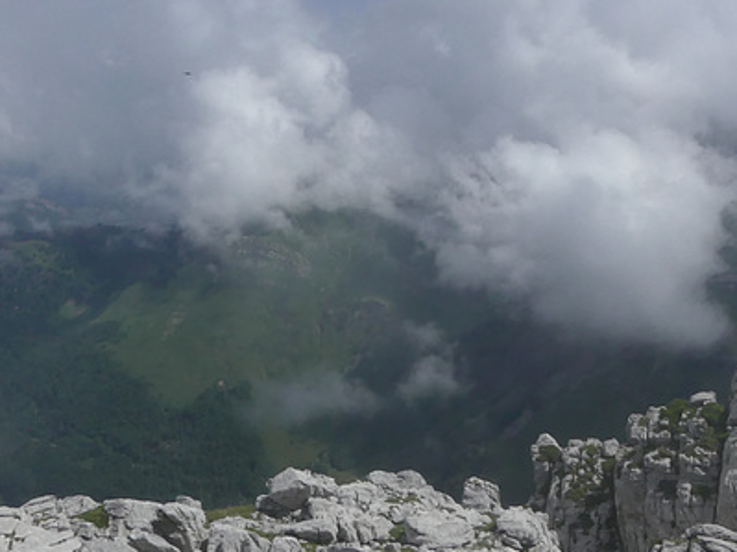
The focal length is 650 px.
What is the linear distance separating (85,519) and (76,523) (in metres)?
1.91

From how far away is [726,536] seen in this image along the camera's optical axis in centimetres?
6269

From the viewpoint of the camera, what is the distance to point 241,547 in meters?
59.3

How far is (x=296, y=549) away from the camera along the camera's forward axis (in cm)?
6085

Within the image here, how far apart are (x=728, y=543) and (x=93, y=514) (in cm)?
6305

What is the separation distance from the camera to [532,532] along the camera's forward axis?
7673 centimetres

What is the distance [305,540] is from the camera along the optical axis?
66.1m

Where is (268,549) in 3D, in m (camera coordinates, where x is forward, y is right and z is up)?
(60.58, -9.72, -26.59)

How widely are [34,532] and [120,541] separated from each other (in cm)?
974

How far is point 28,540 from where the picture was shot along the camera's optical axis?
190ft

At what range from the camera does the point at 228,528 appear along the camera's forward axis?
62135 millimetres

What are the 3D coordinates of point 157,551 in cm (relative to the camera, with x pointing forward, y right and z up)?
(5663, -1933, -2540)

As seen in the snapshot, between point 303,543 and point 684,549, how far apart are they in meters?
35.9

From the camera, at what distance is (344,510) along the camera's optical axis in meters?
76.6

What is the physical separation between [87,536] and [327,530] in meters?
24.3

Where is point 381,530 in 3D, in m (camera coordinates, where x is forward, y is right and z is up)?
(75.51, 1.32, -30.42)

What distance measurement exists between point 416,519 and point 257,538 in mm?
22460

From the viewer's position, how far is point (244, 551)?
193 ft
